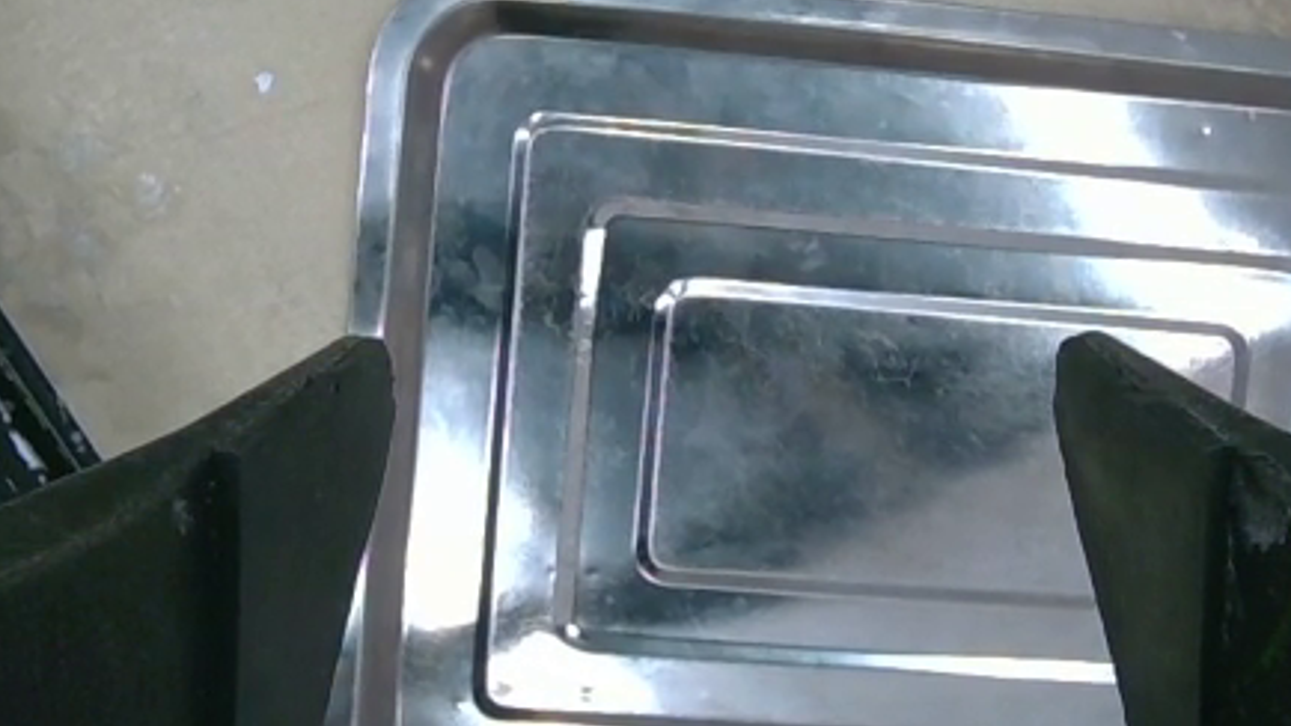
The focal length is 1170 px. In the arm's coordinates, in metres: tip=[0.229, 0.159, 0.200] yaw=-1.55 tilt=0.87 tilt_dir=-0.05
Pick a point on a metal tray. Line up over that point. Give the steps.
Metal tray: at (727, 272)
Spot straight below the gripper: (679, 271)
Gap right in the picture ≈ 0.014 m
Gap up in the picture ≈ 0.000 m
Picture right, in the arm's axes = (cos(yaw), sin(yaw)) = (cos(-1.55), sin(-1.55)) = (0.021, -1.000)
Picture up, in the arm's axes = (-sin(yaw), cos(yaw)) = (1.000, 0.021)
Move = gap right × picture right + gap up × picture up = 0.014 × (0.021, -1.000) + 0.000 × (1.000, 0.021) = (0.000, -0.014) m
New position = tip + move = (0.229, 0.159) + (0.000, -0.014) = (0.229, 0.145) m
Distance to move = √(0.000² + (-0.014)²) = 0.014 m
Already lined up (within 0.02 m)? 0.014 < 0.02, so yes
